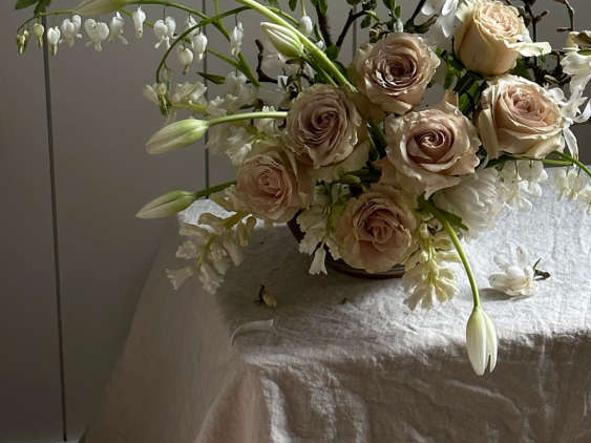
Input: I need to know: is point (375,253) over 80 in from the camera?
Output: No.
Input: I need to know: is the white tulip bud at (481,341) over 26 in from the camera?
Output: Yes.
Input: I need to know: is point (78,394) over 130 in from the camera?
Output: No.
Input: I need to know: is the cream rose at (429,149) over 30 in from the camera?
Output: Yes.
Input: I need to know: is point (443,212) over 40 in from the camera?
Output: Yes.
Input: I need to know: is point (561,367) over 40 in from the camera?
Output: Yes.
